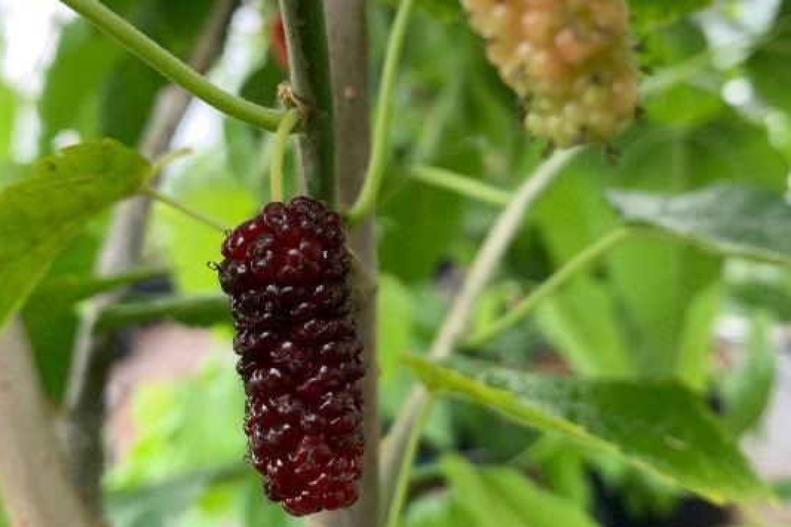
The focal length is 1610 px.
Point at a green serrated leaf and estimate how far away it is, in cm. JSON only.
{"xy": [610, 422], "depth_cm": 20.4}
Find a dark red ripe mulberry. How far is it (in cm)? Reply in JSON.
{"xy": [297, 352], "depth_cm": 16.9}
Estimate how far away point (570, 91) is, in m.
0.15
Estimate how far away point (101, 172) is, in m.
0.18
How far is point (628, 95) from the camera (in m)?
0.15
